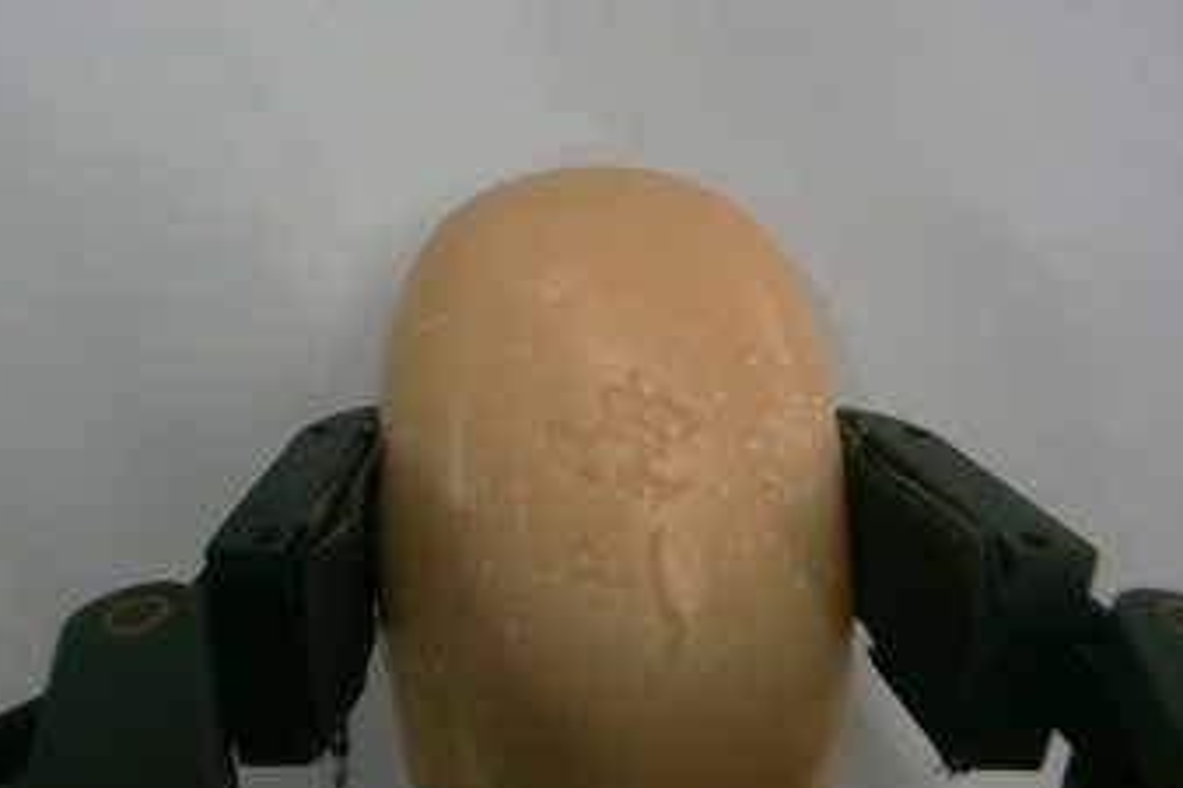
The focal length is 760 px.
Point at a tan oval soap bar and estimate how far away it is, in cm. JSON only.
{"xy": [614, 558], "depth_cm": 7.5}
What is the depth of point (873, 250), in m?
0.12
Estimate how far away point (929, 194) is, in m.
0.12
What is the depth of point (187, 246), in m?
0.12
